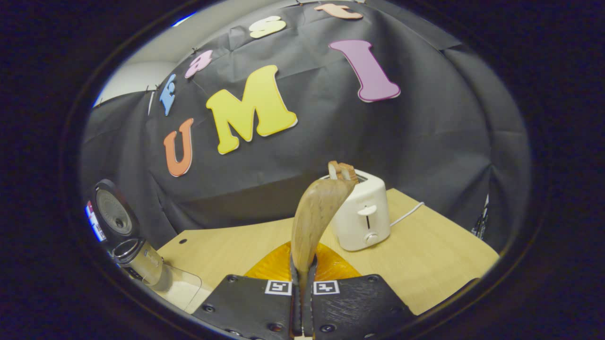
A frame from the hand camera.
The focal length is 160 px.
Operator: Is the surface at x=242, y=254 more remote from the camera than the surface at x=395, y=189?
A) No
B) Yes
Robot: A
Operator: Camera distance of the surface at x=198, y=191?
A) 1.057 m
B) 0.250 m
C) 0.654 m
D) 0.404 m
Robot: C
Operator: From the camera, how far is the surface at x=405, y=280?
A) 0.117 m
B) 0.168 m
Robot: B
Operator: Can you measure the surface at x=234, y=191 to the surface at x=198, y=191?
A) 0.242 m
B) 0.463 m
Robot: A
